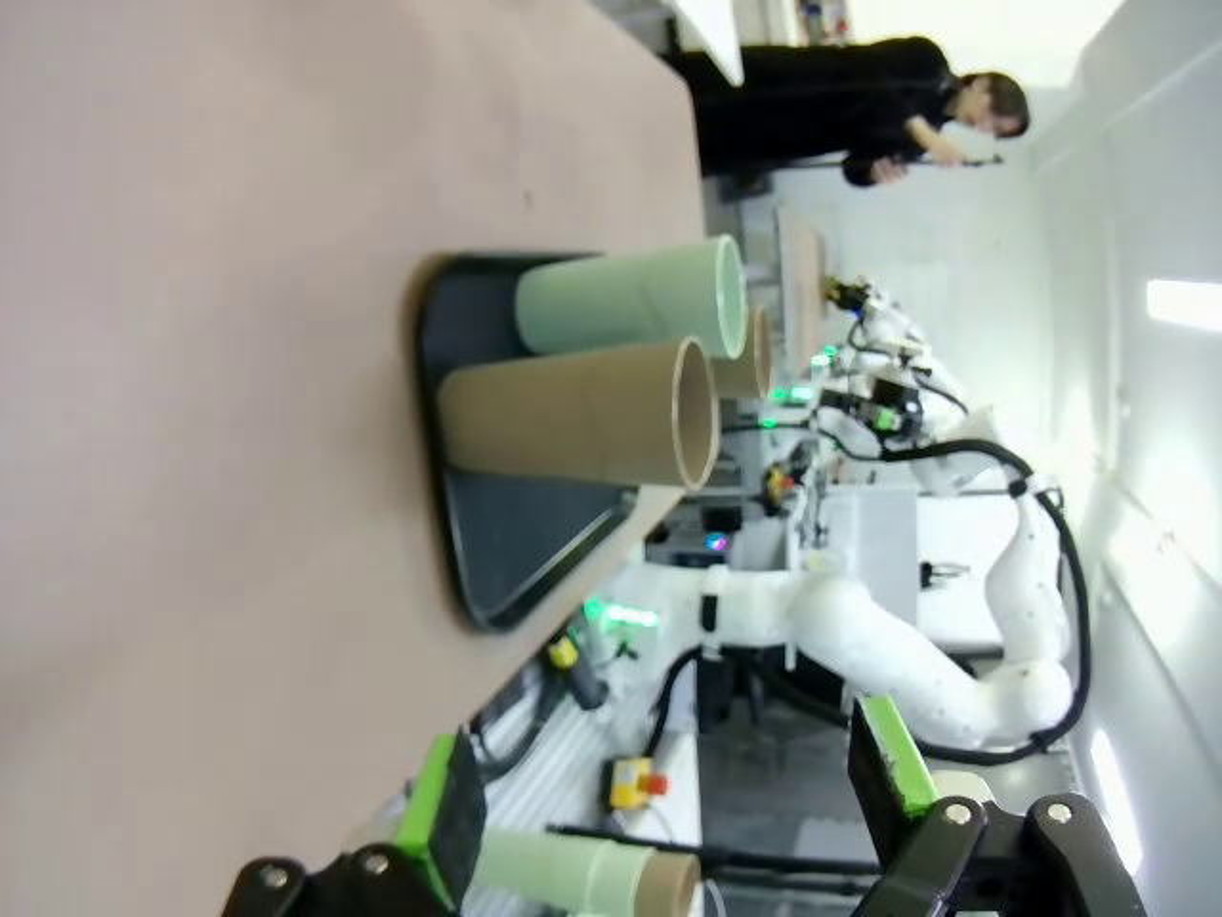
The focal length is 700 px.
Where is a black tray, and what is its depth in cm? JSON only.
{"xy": [516, 533], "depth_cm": 51.8}
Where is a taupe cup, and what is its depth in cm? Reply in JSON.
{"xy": [621, 415], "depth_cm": 36.4}
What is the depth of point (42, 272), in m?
0.19
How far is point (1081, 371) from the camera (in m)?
3.83
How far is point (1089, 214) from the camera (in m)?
3.58
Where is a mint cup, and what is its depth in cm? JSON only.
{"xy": [652, 297], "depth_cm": 46.0}
